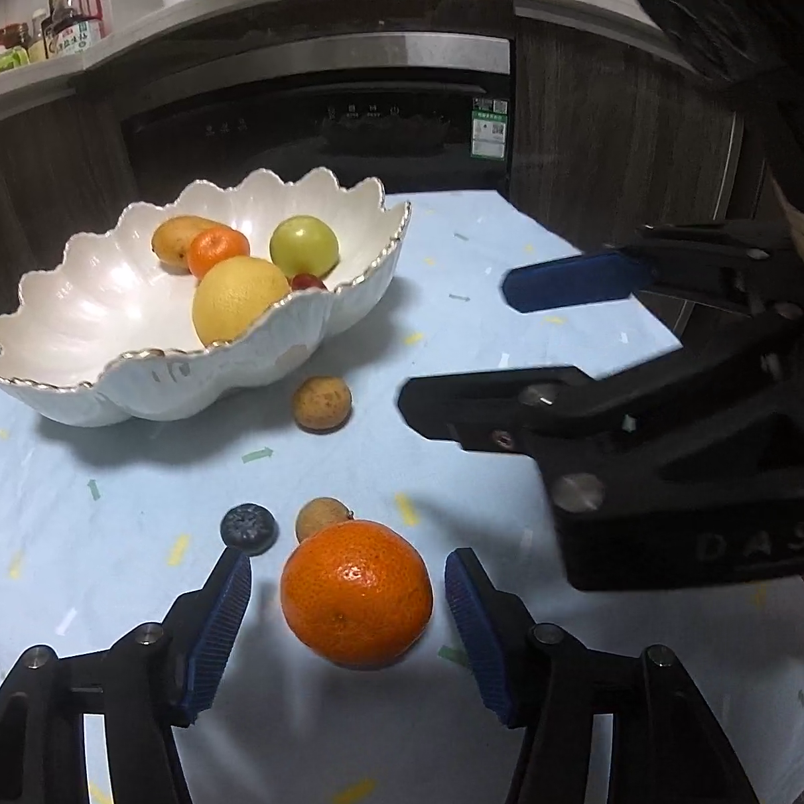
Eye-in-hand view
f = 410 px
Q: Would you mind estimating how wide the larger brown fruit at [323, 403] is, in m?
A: roughly 0.027 meters
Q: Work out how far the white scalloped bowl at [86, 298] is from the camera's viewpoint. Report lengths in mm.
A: roughly 259 millimeters
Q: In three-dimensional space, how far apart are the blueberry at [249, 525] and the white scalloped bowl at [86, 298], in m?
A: roughly 0.252 meters
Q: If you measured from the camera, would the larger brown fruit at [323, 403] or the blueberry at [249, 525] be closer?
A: the blueberry
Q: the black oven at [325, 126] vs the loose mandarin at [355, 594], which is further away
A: the black oven
